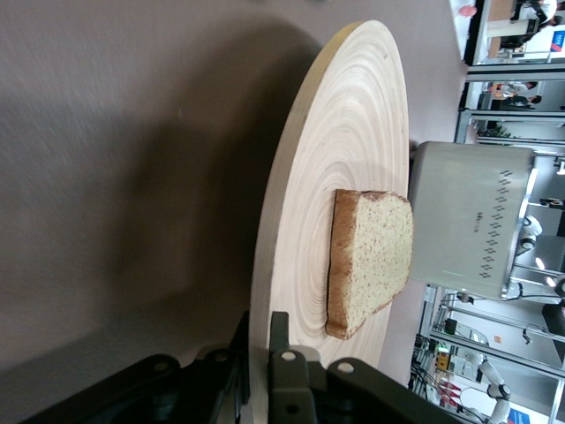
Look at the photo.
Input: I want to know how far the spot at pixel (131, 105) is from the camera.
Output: approx. 12.4 cm
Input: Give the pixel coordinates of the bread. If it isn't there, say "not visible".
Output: (375, 256)
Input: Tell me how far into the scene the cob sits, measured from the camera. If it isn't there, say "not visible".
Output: not visible
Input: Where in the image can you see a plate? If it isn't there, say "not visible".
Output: (353, 158)
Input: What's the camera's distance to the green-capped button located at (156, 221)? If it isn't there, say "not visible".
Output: not visible
